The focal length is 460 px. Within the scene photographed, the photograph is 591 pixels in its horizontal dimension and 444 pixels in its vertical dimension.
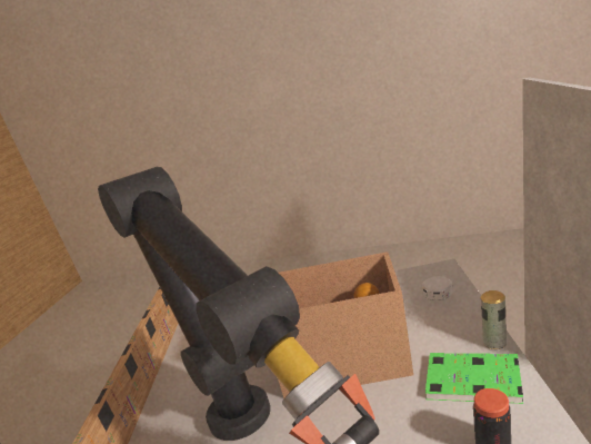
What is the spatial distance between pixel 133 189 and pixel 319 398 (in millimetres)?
514

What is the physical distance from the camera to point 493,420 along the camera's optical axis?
72.0 cm

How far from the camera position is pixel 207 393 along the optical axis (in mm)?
910

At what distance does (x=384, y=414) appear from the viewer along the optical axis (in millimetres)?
912

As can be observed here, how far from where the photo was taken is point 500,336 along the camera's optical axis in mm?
990

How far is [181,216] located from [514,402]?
28.79 inches

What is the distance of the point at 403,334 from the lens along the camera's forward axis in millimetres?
958

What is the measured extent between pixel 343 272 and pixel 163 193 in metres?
0.459

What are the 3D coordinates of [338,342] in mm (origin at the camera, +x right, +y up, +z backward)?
(92, -260, -970)

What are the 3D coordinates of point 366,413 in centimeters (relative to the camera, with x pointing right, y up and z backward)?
(9.8, -26.8, -62.0)

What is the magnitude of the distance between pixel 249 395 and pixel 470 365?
0.485 m

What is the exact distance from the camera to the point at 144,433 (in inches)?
40.87

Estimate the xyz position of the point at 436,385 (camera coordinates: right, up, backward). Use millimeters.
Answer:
(296, -347, -927)

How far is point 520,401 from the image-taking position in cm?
84.9

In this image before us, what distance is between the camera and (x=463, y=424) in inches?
33.02

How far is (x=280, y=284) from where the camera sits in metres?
0.674
